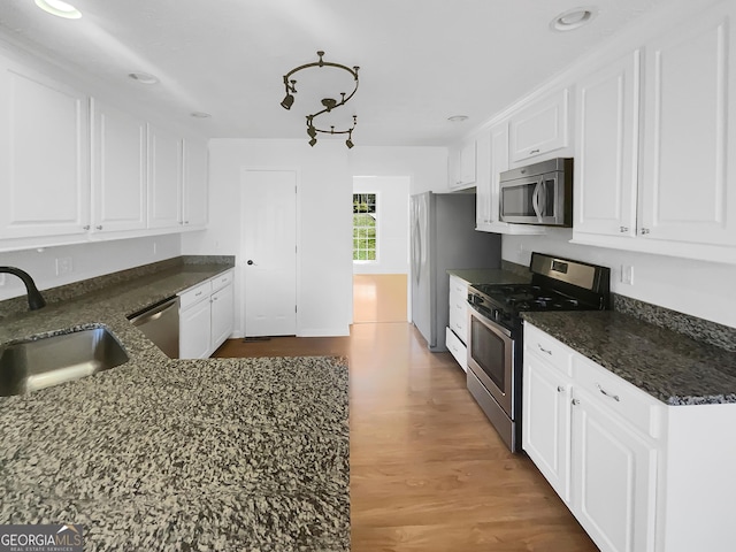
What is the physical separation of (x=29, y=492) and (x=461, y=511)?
1937 millimetres

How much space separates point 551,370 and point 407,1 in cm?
183

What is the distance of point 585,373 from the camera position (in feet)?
6.23

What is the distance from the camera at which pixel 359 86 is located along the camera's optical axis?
3131 mm

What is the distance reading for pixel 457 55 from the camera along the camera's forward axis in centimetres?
254

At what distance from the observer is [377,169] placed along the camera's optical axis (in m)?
5.68

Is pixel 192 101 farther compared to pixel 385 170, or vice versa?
pixel 385 170

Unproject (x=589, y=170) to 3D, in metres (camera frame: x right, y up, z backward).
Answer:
(1.19, 0.56, -2.42)

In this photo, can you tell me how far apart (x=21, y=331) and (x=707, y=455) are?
286cm

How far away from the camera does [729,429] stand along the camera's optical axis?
4.77 ft

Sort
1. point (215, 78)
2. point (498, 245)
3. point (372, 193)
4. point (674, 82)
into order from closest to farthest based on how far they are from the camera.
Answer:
1. point (674, 82)
2. point (215, 78)
3. point (498, 245)
4. point (372, 193)

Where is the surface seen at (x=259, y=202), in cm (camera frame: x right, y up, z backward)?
(-131, 88, -541)

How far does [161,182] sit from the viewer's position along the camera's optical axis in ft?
13.1

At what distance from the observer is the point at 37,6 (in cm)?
192

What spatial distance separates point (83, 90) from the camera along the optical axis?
110 inches

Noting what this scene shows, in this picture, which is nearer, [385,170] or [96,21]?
[96,21]

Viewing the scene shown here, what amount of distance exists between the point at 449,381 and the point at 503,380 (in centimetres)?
121

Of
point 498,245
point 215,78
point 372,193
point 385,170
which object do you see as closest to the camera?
point 215,78

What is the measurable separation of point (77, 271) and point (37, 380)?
1.44m

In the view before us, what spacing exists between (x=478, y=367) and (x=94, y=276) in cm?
302

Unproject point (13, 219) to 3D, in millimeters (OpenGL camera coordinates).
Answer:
(-1695, 272, -2150)

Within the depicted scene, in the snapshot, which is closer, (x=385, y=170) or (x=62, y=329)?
(x=62, y=329)

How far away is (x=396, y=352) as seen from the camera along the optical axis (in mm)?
4887
